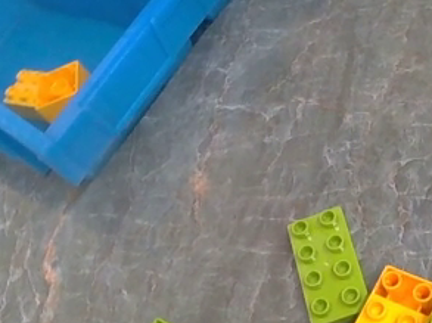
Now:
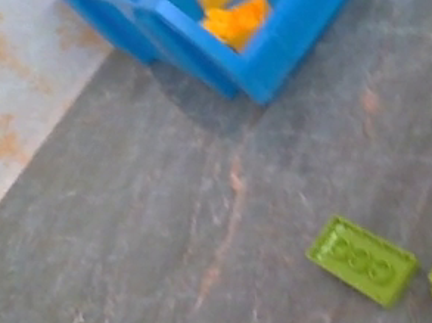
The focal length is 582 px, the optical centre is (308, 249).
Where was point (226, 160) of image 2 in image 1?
[38, 245]
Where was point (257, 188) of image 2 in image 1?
[73, 280]
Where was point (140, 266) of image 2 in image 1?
out of view
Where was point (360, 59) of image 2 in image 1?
[189, 135]
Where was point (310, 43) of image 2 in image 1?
[133, 116]
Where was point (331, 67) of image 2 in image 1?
[157, 142]
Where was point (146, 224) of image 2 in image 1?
out of view
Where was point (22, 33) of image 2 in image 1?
out of view
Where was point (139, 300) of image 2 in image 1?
out of view
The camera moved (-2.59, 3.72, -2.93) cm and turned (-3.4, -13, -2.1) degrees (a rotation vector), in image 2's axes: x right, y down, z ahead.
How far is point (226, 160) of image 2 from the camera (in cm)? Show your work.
Match in image 1: (38, 245)
Lens distortion: small
Without the rotation = (38, 245) rotated by (3.4, 13, 2.1) degrees = (186, 205)
Parallax in y = 205 - 160 = 45 px
Pixels from centre = 205 - 249 = -44 px
Depth = (focal length * move down - pixels from centre * move ahead) / parallax = (582 * 3.72 - (-44) * (-2.93)) / 45 = (2165.04 - 128.92) / 45 = 2036.12 / 45 = 45.2 cm
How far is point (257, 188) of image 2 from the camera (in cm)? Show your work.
Match in image 1: (73, 280)
Lens distortion: small
Without the rotation = (73, 280) rotated by (3.4, 13, 2.1) degrees = (216, 239)
Parallax in y = 239 - 188 = 51 px
Pixels from centre = 239 - 249 = -10 px
Depth = (focal length * move down - pixels from centre * move ahead) / parallax = (582 * 3.72 - (-10) * (-2.93)) / 51 = (2165.04 - 29.3) / 51 = 2135.74 / 51 = 41.9 cm
